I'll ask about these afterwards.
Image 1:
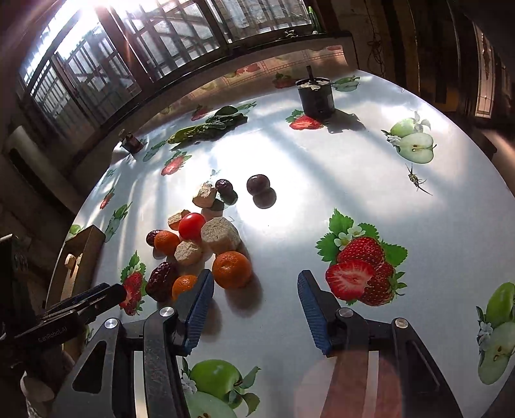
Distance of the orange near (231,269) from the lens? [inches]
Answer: Close to 6.0 inches.
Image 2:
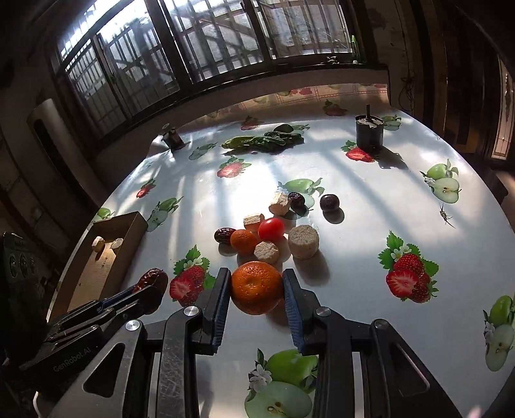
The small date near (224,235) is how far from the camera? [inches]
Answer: About 10.0 inches.
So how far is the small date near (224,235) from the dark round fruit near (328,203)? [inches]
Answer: Just about 5.5 inches.
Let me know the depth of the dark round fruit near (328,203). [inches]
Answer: Around 9.4 inches.
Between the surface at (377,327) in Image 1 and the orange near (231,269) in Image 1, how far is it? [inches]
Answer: 4.4 inches
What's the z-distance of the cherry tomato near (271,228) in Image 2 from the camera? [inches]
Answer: Roughly 9.0 inches.
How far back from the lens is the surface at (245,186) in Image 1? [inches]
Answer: About 9.6 inches from the camera.
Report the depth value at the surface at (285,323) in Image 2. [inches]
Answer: Close to 6.8 inches.
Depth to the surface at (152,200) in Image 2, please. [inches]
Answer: Estimated at 16.6 inches.
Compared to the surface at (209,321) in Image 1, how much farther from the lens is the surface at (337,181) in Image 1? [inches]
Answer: 1.5 inches more distance.
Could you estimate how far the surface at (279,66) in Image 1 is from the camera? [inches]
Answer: It's roughly 16.9 inches from the lens.
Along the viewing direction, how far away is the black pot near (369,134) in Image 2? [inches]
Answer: Looks like 11.6 inches.
